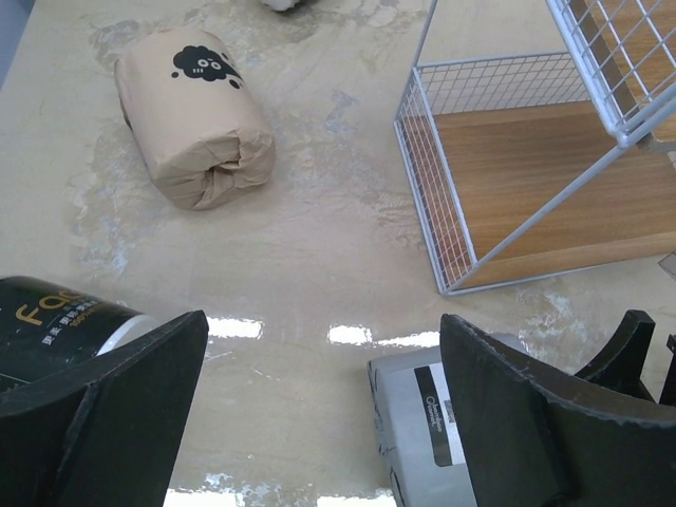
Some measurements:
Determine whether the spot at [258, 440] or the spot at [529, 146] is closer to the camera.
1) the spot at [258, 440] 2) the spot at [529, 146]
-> 1
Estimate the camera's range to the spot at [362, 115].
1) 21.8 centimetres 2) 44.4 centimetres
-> 2
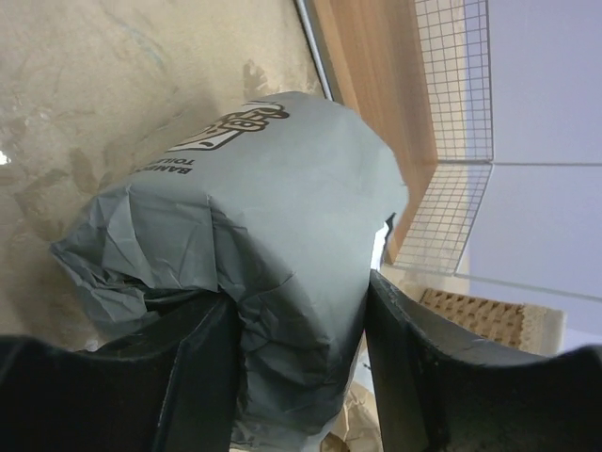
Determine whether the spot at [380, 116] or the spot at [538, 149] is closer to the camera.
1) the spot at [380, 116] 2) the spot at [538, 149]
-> 1
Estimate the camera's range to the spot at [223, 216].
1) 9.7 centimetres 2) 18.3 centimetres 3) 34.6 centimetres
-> 1
